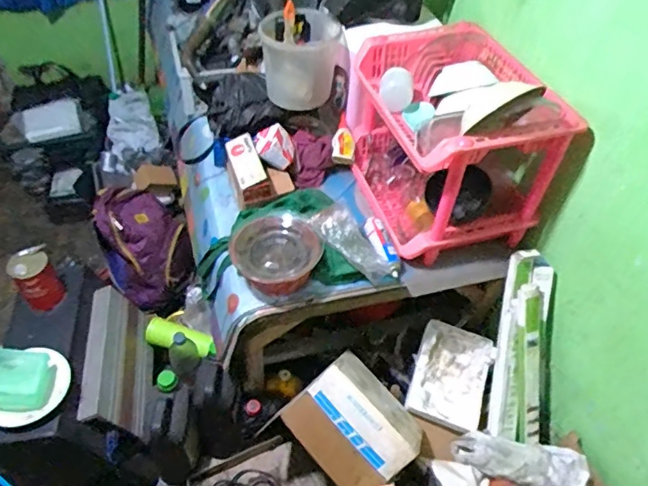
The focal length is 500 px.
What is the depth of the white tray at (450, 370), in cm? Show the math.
Edge pixels: (465, 330), (440, 425)
True span ~ 26.0 cm
Span in the image = sqrt((465 - 440)**2 + (425 - 330)**2) = 98 px
Distance = focal length * true span / span in the image = 500 * 26.0 / 98 = 132.7 cm
